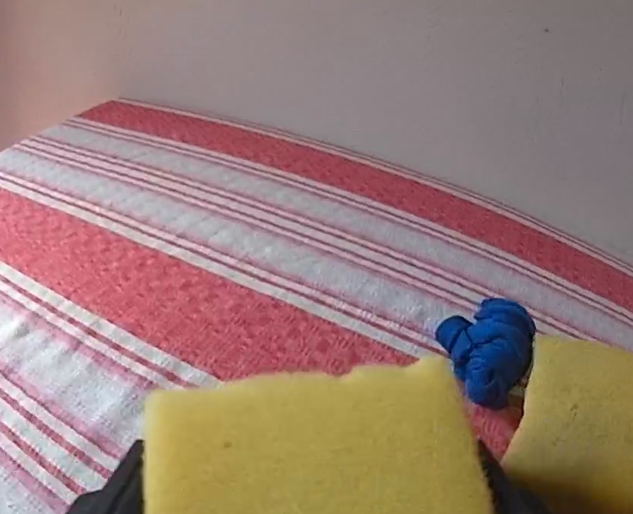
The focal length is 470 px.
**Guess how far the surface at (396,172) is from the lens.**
34.7 centimeters from the camera.

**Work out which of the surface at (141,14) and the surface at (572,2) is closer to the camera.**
The surface at (572,2) is the nearer one.

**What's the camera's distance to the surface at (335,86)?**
Around 34.8 centimeters.

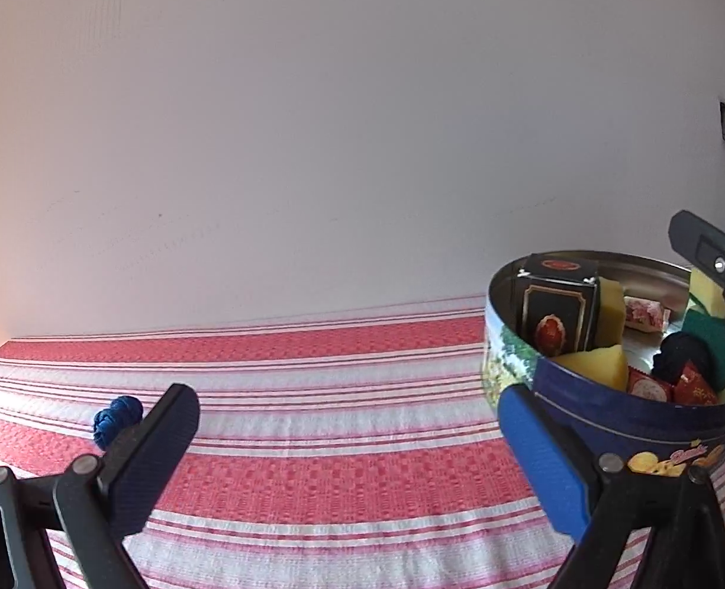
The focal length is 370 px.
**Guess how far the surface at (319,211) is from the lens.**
34.4 centimeters from the camera.

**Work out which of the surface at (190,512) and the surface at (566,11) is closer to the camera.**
The surface at (190,512) is the nearer one.

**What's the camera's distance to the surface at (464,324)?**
Around 38.7 centimeters.

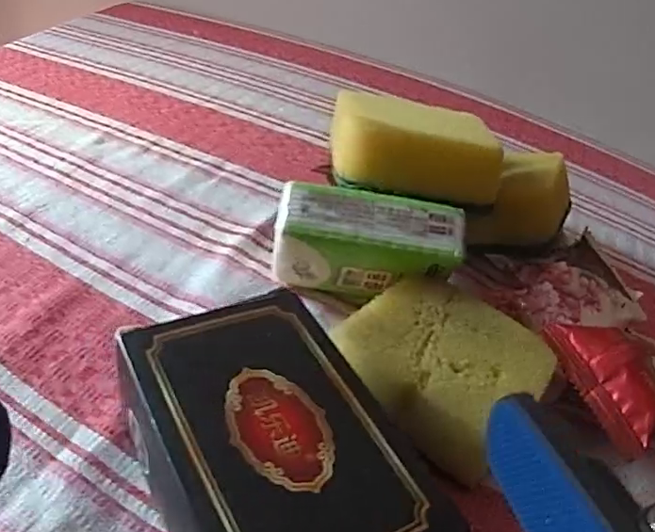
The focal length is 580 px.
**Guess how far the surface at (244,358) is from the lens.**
14.5 centimeters from the camera.

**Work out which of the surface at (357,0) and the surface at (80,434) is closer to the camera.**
The surface at (80,434) is the nearer one.

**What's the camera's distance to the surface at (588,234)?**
Around 25.7 centimeters.

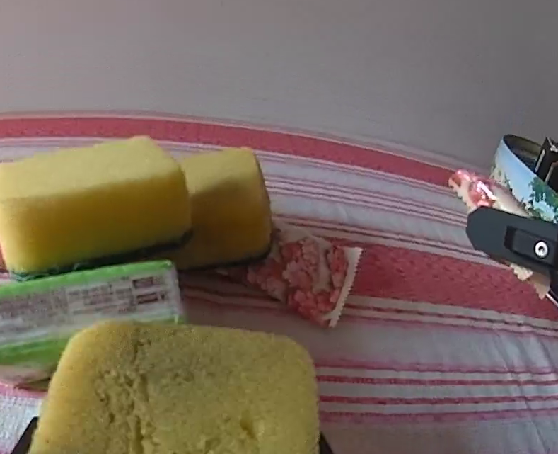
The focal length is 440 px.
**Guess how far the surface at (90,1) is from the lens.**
32.0 centimeters from the camera.

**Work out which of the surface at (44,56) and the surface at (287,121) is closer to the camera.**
The surface at (44,56) is the nearer one.

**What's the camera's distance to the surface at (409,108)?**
Around 43.5 centimeters.

